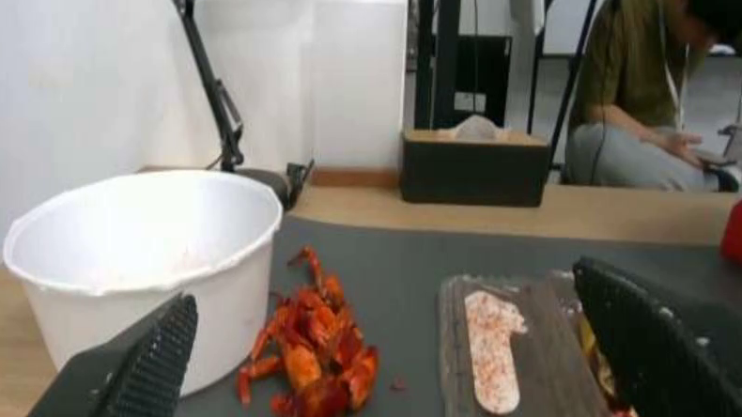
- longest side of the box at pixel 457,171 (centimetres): 23
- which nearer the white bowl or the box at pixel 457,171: white bowl
